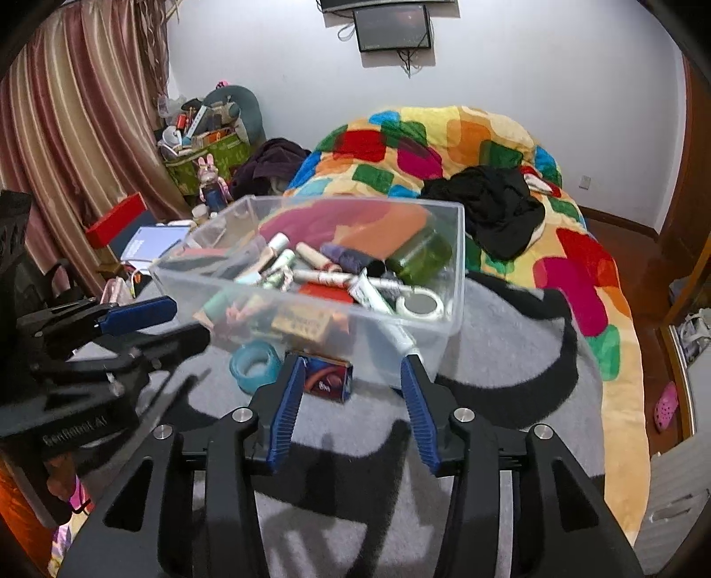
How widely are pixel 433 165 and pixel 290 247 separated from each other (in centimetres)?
57.1

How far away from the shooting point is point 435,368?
0.504ft

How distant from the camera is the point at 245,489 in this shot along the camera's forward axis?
51 millimetres

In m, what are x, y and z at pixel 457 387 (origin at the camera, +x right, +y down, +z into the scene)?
(0.076, 0.065, 0.176)

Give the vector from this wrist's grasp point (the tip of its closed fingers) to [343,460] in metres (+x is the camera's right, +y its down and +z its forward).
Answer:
(-0.005, 0.064, 0.016)

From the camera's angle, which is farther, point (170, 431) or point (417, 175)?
point (417, 175)

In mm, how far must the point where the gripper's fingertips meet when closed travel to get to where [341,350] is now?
41

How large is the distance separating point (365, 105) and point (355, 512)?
1.77 meters

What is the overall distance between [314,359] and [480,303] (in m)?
0.15

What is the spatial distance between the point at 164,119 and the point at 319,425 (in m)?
2.31

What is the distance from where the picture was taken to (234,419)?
73mm

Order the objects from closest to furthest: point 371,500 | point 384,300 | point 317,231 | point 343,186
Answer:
1. point 371,500
2. point 384,300
3. point 317,231
4. point 343,186

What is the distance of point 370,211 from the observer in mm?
267

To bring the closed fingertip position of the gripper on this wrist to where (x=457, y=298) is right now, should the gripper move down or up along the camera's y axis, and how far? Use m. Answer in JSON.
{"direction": "up", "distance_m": 0.035}

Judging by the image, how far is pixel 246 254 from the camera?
0.33 m

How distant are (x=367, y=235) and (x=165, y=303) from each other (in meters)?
0.20

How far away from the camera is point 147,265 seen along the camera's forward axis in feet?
2.27

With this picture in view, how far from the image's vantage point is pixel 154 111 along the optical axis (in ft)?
4.20

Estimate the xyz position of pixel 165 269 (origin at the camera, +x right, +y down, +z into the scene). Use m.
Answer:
(-0.174, -0.024, 0.217)

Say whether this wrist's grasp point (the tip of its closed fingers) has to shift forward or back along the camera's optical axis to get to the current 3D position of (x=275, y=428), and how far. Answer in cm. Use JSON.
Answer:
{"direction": "back", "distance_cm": 5.5}

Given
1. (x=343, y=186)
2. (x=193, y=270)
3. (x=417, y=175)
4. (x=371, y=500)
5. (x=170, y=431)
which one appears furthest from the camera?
(x=417, y=175)

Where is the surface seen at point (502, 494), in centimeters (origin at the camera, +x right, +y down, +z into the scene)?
(9.1, 11.9, 11.3)

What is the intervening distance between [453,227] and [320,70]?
1646 millimetres

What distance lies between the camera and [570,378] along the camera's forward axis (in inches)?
6.10

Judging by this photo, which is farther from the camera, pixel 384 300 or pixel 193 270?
pixel 193 270

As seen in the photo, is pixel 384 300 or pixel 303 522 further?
pixel 384 300

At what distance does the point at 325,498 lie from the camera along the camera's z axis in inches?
4.96
